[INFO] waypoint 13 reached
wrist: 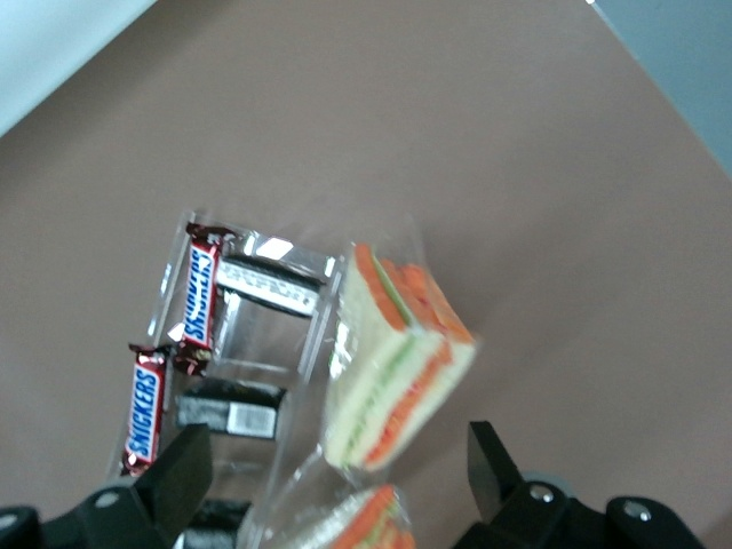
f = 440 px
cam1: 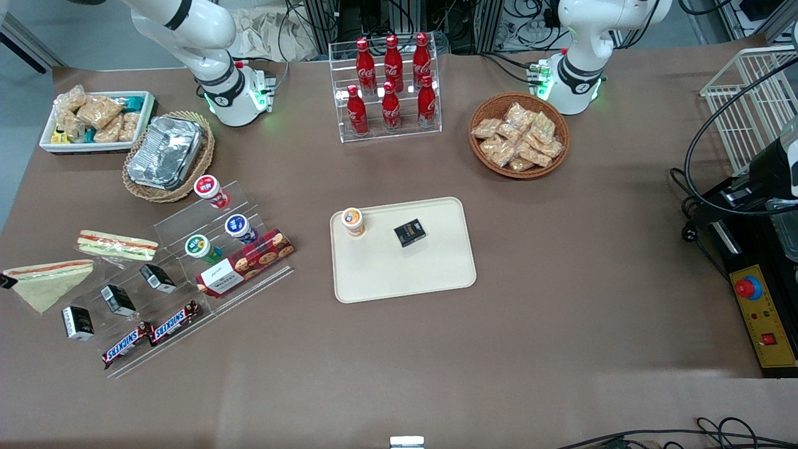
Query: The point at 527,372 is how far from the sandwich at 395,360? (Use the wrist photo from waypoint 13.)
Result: approximately 29.5 cm
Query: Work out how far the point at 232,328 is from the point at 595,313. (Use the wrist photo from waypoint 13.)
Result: approximately 37.4 cm
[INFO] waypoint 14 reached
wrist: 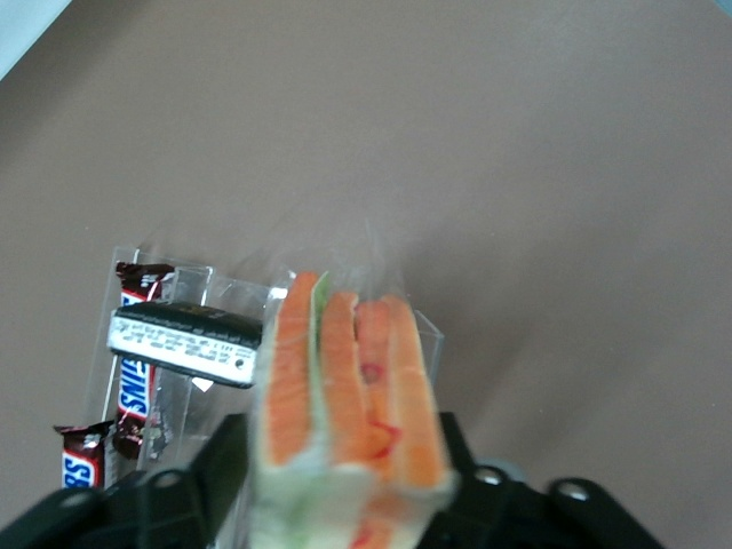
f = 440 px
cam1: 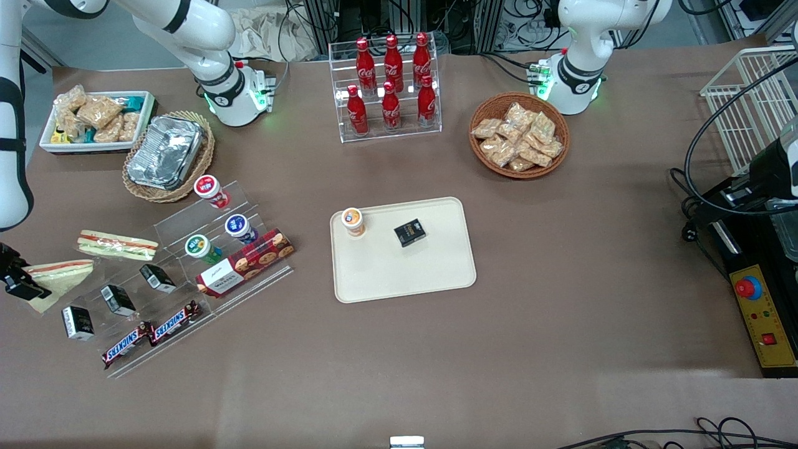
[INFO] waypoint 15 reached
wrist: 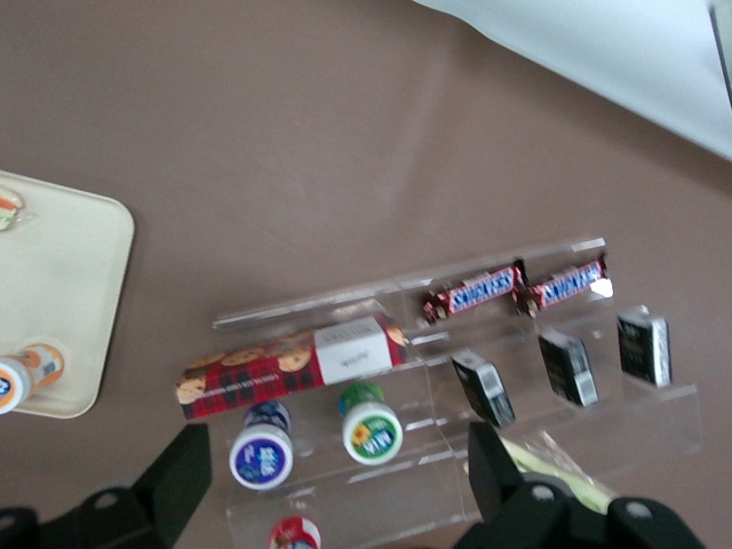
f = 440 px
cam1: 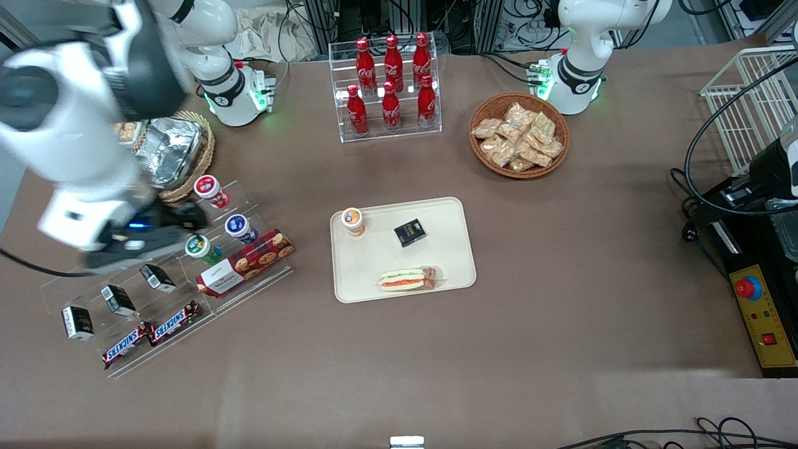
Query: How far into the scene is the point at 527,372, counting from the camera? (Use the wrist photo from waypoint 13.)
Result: approximately 46.0 cm
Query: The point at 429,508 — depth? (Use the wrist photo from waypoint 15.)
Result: approximately 60.9 cm
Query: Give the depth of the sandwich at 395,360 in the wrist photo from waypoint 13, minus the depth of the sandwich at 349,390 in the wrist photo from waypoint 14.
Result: 8.8 cm
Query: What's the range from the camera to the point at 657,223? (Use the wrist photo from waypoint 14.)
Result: approximately 33.6 cm
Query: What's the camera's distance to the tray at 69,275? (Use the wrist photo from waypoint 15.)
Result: approximately 51.1 cm
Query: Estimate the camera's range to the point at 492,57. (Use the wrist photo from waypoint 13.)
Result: approximately 45.1 cm
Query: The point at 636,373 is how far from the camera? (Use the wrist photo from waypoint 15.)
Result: approximately 51.4 cm
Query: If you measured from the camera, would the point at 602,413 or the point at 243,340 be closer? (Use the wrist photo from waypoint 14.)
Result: the point at 243,340
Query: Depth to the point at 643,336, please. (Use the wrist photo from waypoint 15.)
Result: approximately 49.1 cm
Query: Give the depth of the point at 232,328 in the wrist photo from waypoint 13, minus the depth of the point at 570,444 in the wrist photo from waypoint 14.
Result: 10.2 cm
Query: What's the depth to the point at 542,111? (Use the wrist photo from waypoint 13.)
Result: approximately 45.3 cm
